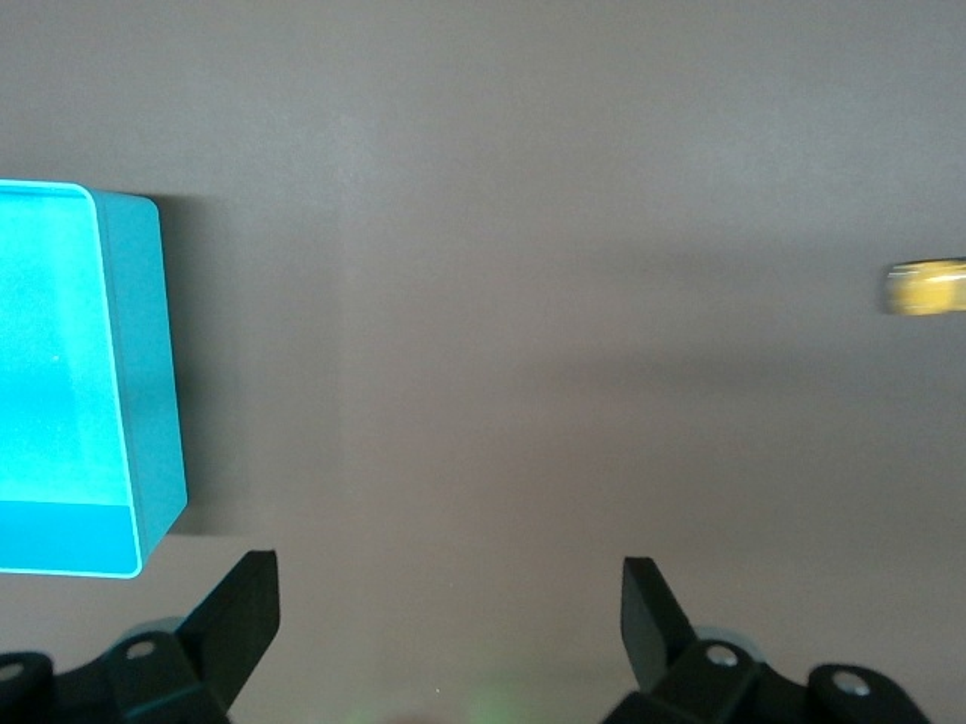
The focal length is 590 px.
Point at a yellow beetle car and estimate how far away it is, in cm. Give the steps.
Position in the image: (921, 287)
Edge pixels: (926, 260), (926, 314)
Span in pixels = 314 - 260 = 54 px
Physical span ≈ 4.9 cm
Distance from the camera = focal length · physical span / span in pixels = 590 · 4.9 / 54 = 53.5 cm
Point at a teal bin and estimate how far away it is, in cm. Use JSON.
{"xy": [92, 471], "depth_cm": 57.5}
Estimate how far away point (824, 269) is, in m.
0.52
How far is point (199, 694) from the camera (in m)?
0.09
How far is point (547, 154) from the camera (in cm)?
49.6
